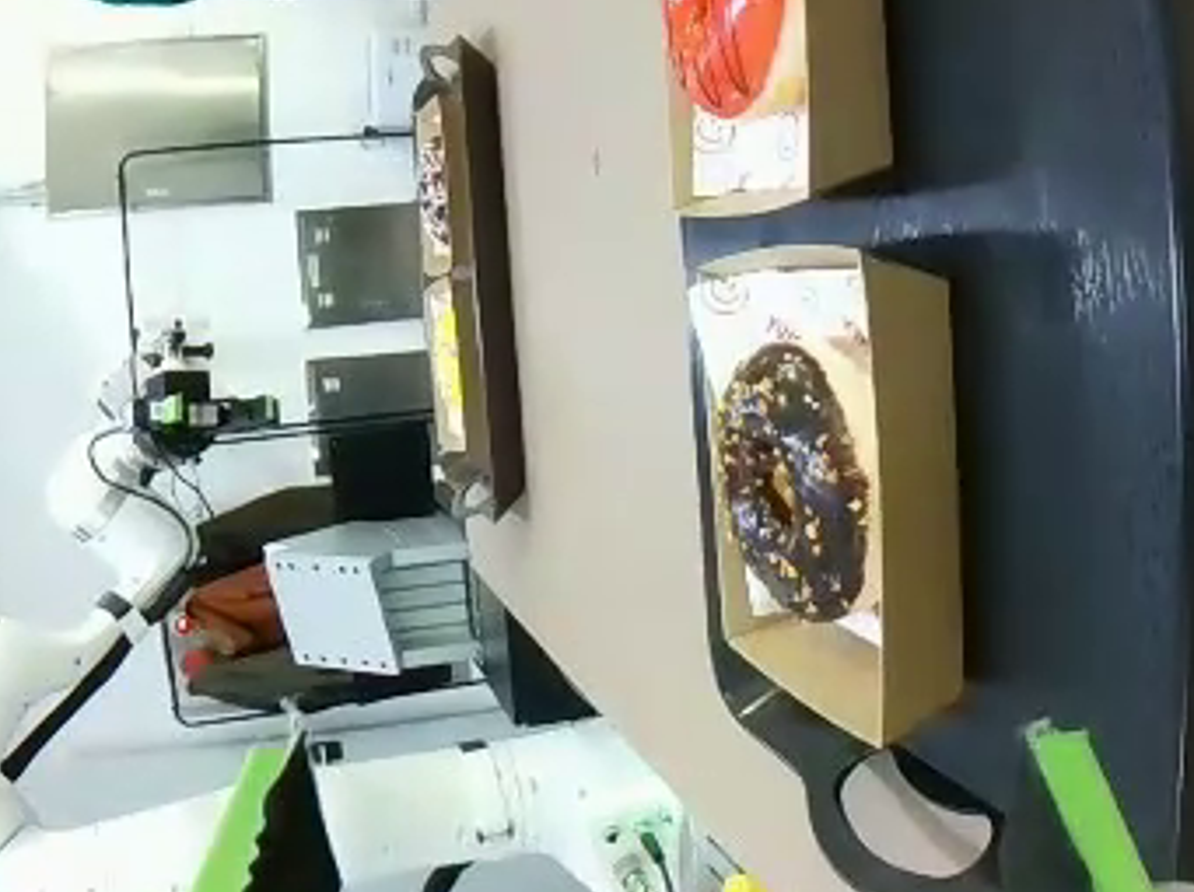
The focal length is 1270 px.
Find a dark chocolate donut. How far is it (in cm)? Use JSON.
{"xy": [793, 480], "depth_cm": 40.8}
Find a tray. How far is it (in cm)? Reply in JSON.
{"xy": [1048, 183], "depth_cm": 31.0}
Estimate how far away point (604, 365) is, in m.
0.739
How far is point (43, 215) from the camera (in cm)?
415.3
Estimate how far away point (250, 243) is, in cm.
436.5
